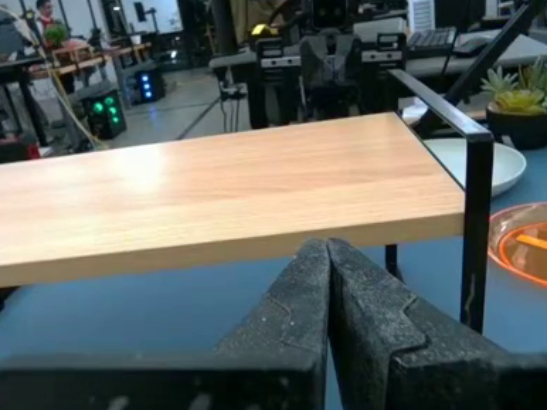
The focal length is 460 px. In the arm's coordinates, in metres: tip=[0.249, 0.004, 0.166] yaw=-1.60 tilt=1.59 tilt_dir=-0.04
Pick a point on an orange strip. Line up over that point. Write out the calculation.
Orange strip: pixel (544, 244)
Going straight down, the gripper lands at: (344, 385)
Gap right in the picture ≈ 0.201 m
Gap up in the picture ≈ 0.276 m
Picture right, in the arm's axes = (cos(yaw), sin(yaw)) = (cos(-1.60), sin(-1.60)) = (-0.029, -1.000)
Picture up, in the arm's axes = (-sin(yaw), cos(yaw)) = (1.000, -0.029)
Move = gap right * picture right + gap up * picture up = 0.201 * (-0.029, -1.000) + 0.276 * (1.000, -0.029) = (0.270, -0.209) m
Goal = tip + move = (0.249, 0.004) + (0.270, -0.209) = (0.519, -0.205) m
Length of the move = sqrt(0.270^2 + (-0.209)^2) = 0.341 m
Lined up before moving (within 0.02 m)? 0.341 >= 0.02, so no
